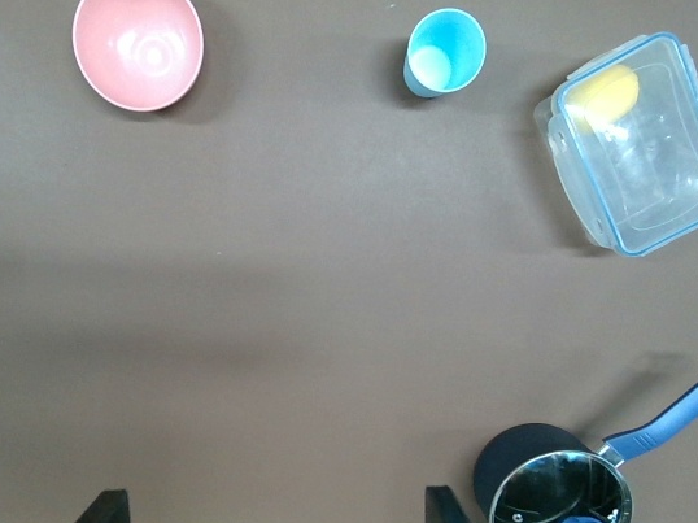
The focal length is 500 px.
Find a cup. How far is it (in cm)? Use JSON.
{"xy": [446, 43], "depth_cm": 54.9}
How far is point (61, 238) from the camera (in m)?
0.610
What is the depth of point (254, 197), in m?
0.597
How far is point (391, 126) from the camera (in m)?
0.578
